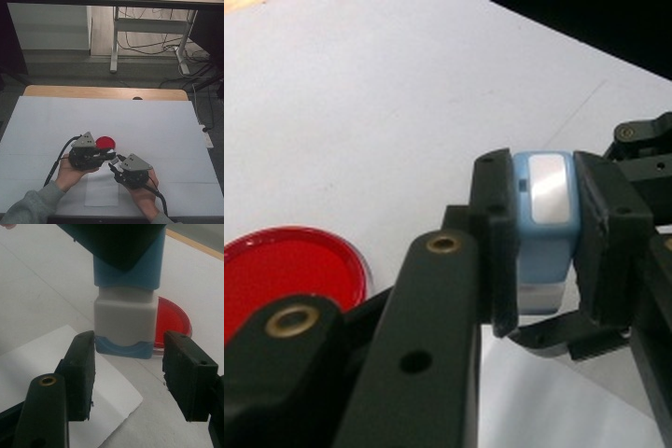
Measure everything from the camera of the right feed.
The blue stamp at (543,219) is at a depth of 0.098 m.
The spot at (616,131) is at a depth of 0.150 m.
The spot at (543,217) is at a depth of 0.098 m.
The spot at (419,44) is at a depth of 0.382 m.
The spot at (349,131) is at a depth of 0.294 m.
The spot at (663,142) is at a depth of 0.142 m.
